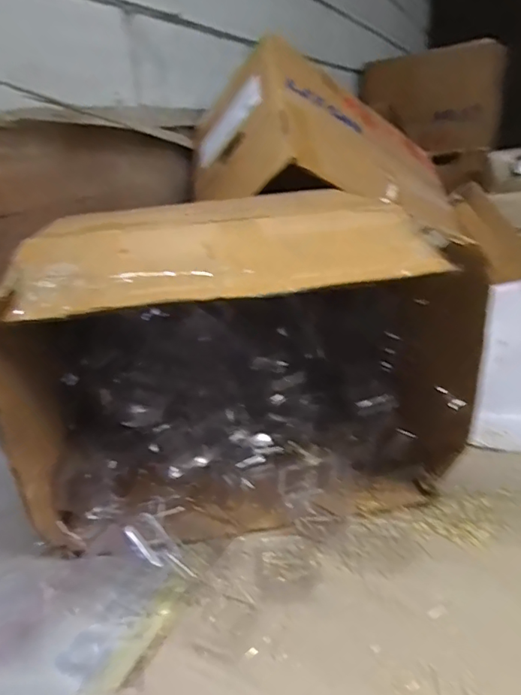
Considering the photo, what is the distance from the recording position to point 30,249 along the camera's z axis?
65.0cm

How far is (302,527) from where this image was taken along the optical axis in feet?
2.23

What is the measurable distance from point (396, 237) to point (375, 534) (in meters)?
0.38

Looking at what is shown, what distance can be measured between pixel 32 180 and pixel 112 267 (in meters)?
0.42

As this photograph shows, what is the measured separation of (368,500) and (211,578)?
252 millimetres

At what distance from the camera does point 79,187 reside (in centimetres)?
104.3

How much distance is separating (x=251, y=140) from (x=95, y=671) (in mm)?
955

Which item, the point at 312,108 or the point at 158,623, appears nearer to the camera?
the point at 158,623

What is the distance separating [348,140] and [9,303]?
0.84m

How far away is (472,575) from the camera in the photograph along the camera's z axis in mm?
591

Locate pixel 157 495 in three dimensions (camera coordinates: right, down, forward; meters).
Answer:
(-0.139, 0.199, 0.672)

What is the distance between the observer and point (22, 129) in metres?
0.87

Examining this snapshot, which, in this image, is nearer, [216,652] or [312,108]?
[216,652]

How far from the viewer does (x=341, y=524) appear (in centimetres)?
68.6

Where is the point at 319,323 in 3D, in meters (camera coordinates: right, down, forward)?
(0.089, -0.035, 0.798)

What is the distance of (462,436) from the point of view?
69.8 centimetres

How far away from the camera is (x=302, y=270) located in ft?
2.02

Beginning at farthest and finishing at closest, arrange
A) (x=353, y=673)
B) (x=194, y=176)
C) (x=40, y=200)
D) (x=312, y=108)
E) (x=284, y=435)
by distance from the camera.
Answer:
(x=194, y=176) → (x=312, y=108) → (x=40, y=200) → (x=284, y=435) → (x=353, y=673)

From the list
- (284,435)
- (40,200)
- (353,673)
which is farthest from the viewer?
(40,200)

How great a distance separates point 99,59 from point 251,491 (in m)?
0.92

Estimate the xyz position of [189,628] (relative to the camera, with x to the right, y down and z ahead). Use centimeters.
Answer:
(-7.8, 30.9, 54.3)

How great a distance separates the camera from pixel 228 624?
21.59 inches
